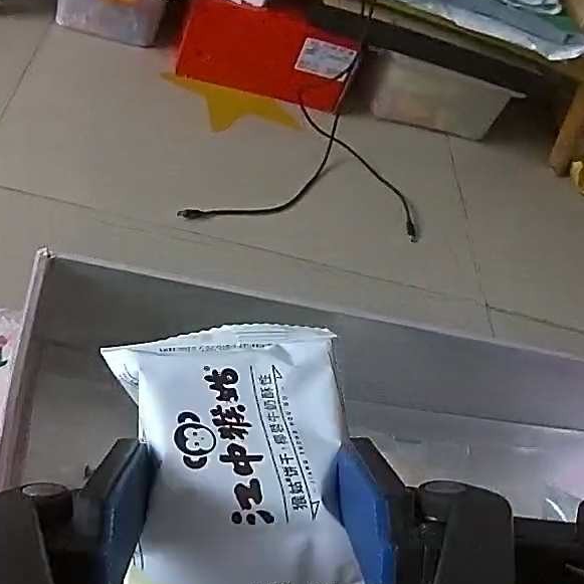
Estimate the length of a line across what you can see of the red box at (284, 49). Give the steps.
True size ≈ 22.5 cm
Edge pixels: (183, 24), (352, 66)
Size in pixels = √((352 − 183)² + (66 − 24)²) = 174 px
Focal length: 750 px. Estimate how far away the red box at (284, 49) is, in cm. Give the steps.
Depth = focal length × true size / size in pixels = 750 × 22.5 / 174 = 97.0 cm
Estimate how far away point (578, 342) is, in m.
0.86
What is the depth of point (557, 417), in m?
0.29
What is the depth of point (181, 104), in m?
0.93
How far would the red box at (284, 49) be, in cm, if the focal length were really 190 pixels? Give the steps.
Depth = focal length × true size / size in pixels = 190 × 22.5 / 174 = 24.6 cm
